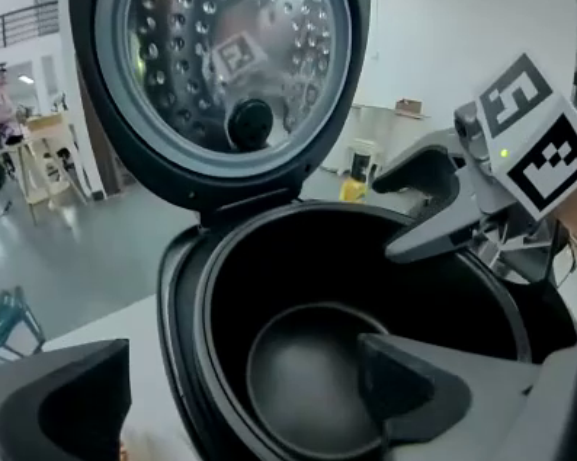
> Estimate the distance from the camera to the spot at 414,108.
182.1 centimetres.
> Camera-to-spot at 196,134 range?
15.5 centimetres.
> Tell which is farther away: the spot at 103,361 or the spot at 332,115.
The spot at 332,115.
> distance camera the spot at 137,64
9.8 centimetres.
> what is distance of the spot at 137,338 to the camera
26.5 centimetres.
> Say the depth of the spot at 417,121.
176.3 centimetres.
